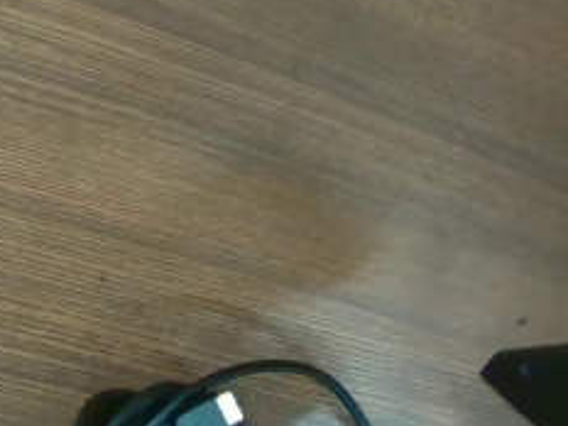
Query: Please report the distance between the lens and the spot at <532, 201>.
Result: 480 millimeters
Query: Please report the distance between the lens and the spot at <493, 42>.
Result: 477 millimeters
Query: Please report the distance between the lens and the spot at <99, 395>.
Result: 337 millimeters
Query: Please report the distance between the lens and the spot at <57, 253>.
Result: 333 millimeters
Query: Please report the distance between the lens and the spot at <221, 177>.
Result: 380 millimeters
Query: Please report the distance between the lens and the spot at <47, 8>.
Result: 341 millimeters
